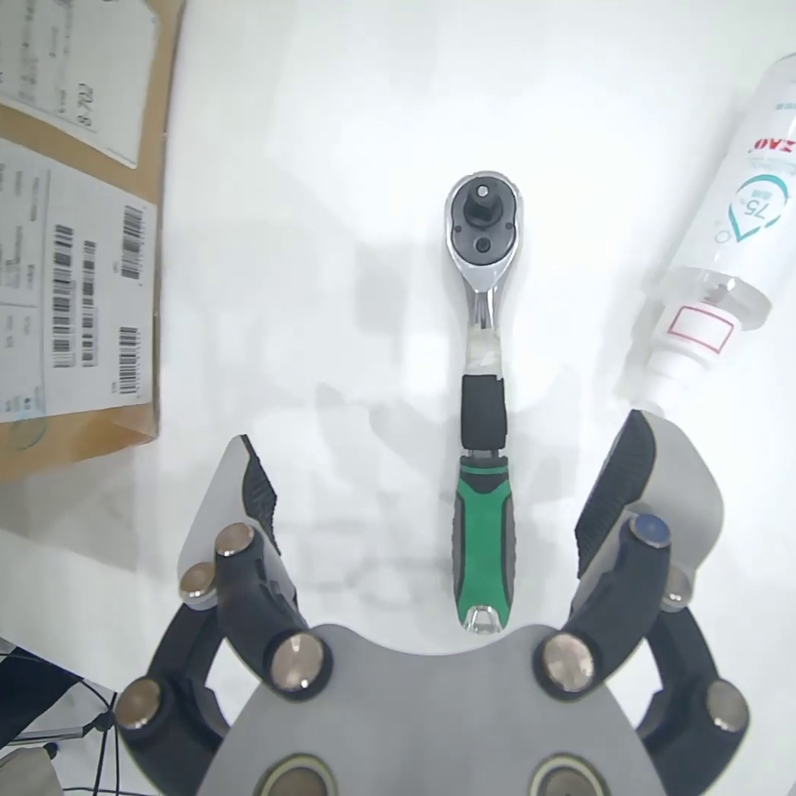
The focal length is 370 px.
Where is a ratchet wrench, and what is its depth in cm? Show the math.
Location: (482, 408)
Endpoints: (483, 172), (483, 633)
Span in the image = 633 - 172 = 461 px
Physical span: about 18.7 cm
Distance = focal length * physical span / span in the image = 370 * 18.7 / 461 = 15.0 cm
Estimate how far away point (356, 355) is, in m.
0.182
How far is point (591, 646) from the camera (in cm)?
6.0
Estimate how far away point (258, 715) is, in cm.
5.4
